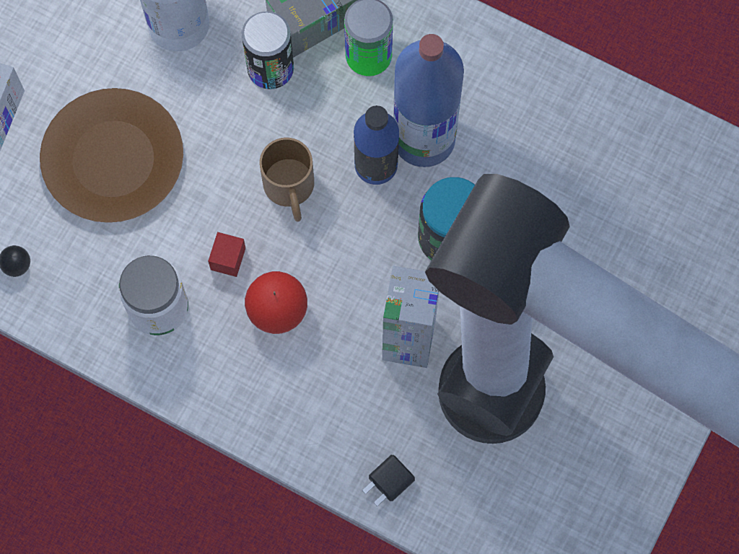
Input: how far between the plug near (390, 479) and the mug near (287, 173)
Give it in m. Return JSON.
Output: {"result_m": 0.45}
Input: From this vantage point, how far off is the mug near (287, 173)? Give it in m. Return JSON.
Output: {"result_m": 2.47}
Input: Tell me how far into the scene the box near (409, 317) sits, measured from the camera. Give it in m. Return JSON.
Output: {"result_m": 2.19}
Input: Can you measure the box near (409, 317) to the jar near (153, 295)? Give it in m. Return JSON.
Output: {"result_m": 0.35}
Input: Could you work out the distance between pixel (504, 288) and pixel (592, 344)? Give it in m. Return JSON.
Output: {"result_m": 0.12}
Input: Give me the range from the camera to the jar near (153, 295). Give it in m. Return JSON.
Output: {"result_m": 2.30}
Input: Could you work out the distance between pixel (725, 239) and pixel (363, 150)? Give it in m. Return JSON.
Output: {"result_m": 0.52}
